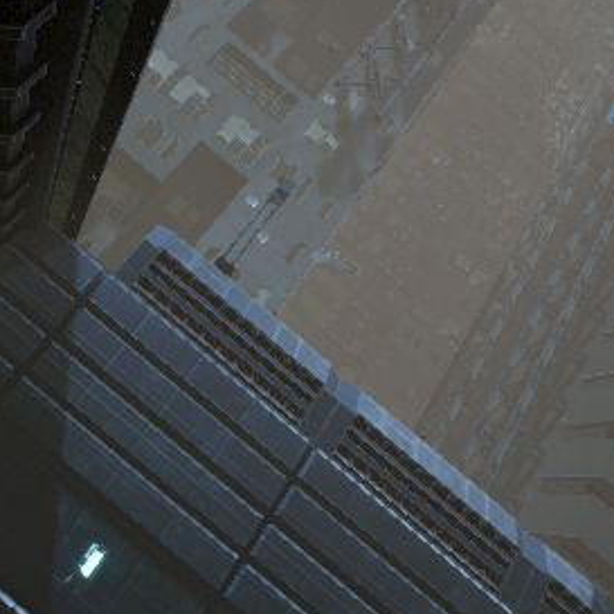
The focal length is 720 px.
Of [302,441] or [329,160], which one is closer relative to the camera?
[302,441]

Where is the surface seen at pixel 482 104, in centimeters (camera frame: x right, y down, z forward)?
(1769, -2091, 7430)

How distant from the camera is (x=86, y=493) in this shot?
14.7m

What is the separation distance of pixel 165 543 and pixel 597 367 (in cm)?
3060

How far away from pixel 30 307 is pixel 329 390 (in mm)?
7313

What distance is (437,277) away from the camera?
67.6 metres

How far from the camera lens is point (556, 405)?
40.7m

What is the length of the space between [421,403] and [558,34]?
146ft

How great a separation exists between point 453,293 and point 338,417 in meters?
50.9

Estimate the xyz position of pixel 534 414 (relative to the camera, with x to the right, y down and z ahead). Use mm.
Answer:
(11932, 5500, 41929)

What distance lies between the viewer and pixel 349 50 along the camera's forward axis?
43271 millimetres

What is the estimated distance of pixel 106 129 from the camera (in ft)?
35.3

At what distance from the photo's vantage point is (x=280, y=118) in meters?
35.0

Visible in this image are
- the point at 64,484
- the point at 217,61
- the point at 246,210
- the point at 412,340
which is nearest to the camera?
the point at 64,484

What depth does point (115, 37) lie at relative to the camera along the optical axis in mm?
8623

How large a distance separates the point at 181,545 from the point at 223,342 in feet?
14.2

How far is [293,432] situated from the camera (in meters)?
16.6

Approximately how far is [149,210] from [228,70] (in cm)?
823

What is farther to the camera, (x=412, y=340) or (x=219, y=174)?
(x=412, y=340)

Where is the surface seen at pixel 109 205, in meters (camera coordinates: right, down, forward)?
(-9.19, -4.68, 32.14)

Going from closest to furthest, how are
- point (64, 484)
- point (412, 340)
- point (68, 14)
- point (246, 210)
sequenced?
point (68, 14) → point (64, 484) → point (246, 210) → point (412, 340)

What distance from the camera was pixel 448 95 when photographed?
72.8 meters

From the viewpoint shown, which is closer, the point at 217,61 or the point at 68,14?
the point at 68,14
